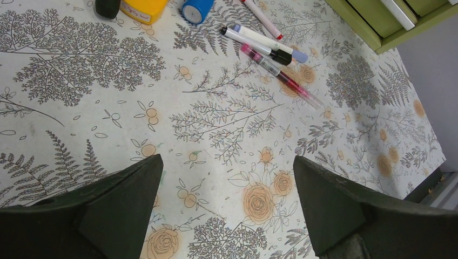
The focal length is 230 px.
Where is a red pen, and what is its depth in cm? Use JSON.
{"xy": [261, 60], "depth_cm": 29.9}
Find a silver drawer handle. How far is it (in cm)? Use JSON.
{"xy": [395, 11], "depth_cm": 39.6}
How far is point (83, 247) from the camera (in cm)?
7.1
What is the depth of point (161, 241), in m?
0.20
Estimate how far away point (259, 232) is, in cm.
24.5
